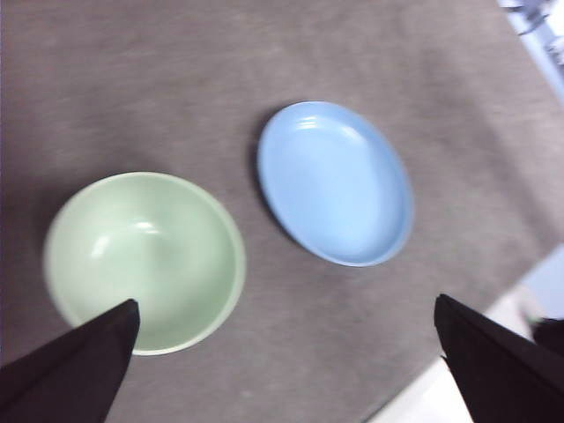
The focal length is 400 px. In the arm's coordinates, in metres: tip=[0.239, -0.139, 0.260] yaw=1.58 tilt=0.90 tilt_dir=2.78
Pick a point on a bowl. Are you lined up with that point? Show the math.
Bowl: pixel (145, 260)
Where the gripper would land if lowered straight down: (162, 373)
Offset right in the picture ≈ -0.027 m
Offset up in the picture ≈ 0.090 m
Picture right, in the arm's axes = (cos(yaw), sin(yaw)) = (cos(1.58), sin(1.58)) = (-0.009, 1.000)
Picture up, in the arm's axes = (-sin(yaw), cos(yaw)) = (-1.000, -0.009)
Move = offset right × picture right + offset up × picture up = -0.027 × (-0.009, 1.000) + 0.090 × (-1.000, -0.009) = (-0.090, -0.028) m
New position = tip + move = (0.239, -0.139) + (-0.090, -0.028) = (0.149, -0.167) m
Distance to move = √((-0.090)² + (-0.028)²) = 0.094 m
Lined up (within 0.02 m)? 0.094 ≥ 0.02, so no
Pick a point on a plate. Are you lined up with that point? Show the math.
Plate: pixel (335, 181)
Where the gripper would land if lowered straight down: (162, 373)
Offset right in the picture ≈ 0.165 m
Offset up in the picture ≈ 0.212 m
Picture right, in the arm's axes = (cos(yaw), sin(yaw)) = (cos(1.58), sin(1.58)) = (-0.009, 1.000)
Picture up, in the arm's axes = (-sin(yaw), cos(yaw)) = (-1.000, -0.009)
Move = offset right × picture right + offset up × picture up = 0.165 × (-0.009, 1.000) + 0.212 × (-1.000, -0.009) = (-0.213, 0.163) m
New position = tip + move = (0.239, -0.139) + (-0.213, 0.163) = (0.026, 0.024) m
Distance to move = √((-0.213)² + 0.163²) = 0.268 m
Lined up (within 0.02 m)? 0.268 ≥ 0.02, so no
